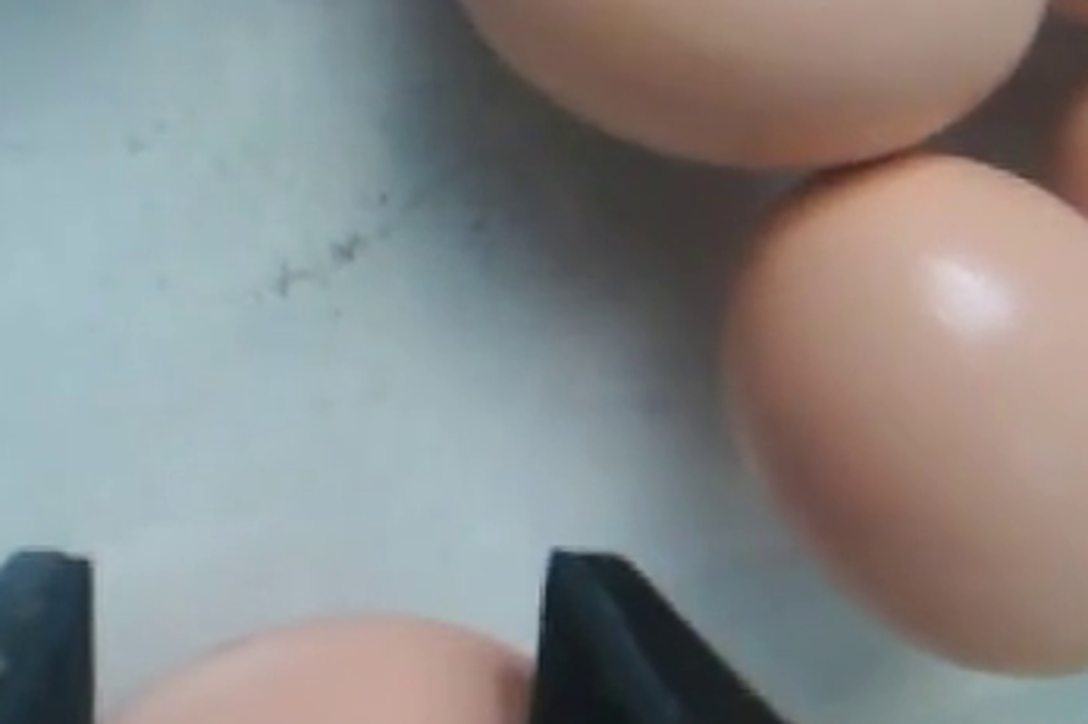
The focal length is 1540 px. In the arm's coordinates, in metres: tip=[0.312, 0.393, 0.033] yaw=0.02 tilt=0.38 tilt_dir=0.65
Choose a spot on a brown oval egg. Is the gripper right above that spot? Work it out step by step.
Brown oval egg: at (967, 396)
Spot straight below the gripper: (320, 661)
Offset right in the picture ≈ 0.058 m
Offset up in the picture ≈ 0.019 m
Picture right, in the arm's axes = (cos(yaw), sin(yaw)) = (cos(0.02), sin(0.02)) = (1.000, 0.020)
Picture up, in the arm's axes = (-sin(yaw), cos(yaw)) = (-0.020, 1.000)
Move = offset right * picture right + offset up * picture up = 0.058 * (1.000, 0.020) + 0.019 * (-0.020, 1.000) = (0.058, 0.020) m
Target = tip + move = (0.312, 0.393) + (0.058, 0.020) = (0.370, 0.413) m
Distance to move = sqrt(0.058^2 + 0.020^2) = 0.061 m
Lined up (within 0.02 m)? 0.061 >= 0.02, so no
